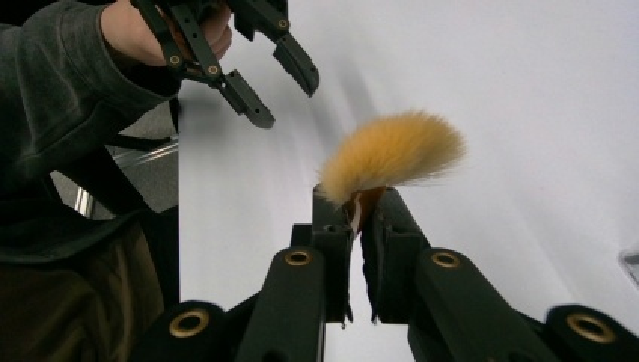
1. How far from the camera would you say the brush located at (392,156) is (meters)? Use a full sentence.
In camera coordinates, the brush located at (392,156) has a depth of 0.086 m.
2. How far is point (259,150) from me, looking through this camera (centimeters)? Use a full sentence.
The camera is separated from point (259,150) by 33.5 cm.
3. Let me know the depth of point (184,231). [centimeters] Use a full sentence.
Point (184,231) lies at roughly 30.9 cm from the camera.
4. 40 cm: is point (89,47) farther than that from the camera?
No.
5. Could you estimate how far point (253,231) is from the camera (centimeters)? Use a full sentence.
Seen from the camera, point (253,231) lies at a depth of 28.9 cm.
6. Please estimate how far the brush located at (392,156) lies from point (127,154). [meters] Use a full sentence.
The Euclidean distance from the brush located at (392,156) to point (127,154) measures 1.496 m.
